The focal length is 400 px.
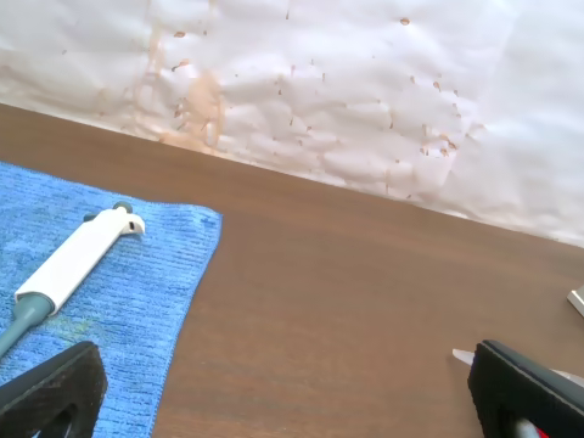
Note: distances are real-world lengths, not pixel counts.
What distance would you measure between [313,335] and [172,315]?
0.397 feet

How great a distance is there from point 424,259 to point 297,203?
181mm

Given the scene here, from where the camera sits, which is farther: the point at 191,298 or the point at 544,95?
the point at 544,95

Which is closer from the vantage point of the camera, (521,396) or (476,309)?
(521,396)

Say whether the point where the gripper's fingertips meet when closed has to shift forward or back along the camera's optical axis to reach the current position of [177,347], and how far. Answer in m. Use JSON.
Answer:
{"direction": "forward", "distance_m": 0.197}

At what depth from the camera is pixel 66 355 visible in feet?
0.28

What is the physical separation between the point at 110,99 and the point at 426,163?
0.49 metres

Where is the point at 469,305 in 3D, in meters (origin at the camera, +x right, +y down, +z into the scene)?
(0.197, 0.097, 0.446)

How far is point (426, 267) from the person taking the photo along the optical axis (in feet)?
1.63

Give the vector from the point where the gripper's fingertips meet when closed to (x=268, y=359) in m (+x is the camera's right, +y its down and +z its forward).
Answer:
(-0.015, 0.074, 0.212)

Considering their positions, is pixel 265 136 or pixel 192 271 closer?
pixel 192 271

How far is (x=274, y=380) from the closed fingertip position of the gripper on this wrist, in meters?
0.21

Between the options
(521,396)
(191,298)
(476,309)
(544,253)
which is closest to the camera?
(521,396)

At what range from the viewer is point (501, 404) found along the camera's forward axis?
0.08 metres

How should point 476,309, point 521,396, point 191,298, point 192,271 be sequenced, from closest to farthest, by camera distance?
point 521,396 < point 191,298 < point 192,271 < point 476,309

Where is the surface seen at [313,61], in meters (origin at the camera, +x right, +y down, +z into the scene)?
(0.030, -0.222, 0.558)

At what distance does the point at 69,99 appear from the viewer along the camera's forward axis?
0.58 m

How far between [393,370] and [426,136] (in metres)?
0.39

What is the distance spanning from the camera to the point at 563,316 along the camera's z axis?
47.9 centimetres

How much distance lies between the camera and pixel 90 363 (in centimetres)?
9.3

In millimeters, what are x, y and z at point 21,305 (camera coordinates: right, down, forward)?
(-189, 61, 267)

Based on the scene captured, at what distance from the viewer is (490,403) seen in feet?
0.28

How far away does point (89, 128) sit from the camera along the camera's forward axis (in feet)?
1.90

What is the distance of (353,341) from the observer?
35.2cm

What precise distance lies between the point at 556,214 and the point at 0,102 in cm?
90.1

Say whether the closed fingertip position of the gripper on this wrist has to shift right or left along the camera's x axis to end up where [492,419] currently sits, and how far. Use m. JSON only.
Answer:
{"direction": "right", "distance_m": 0.045}
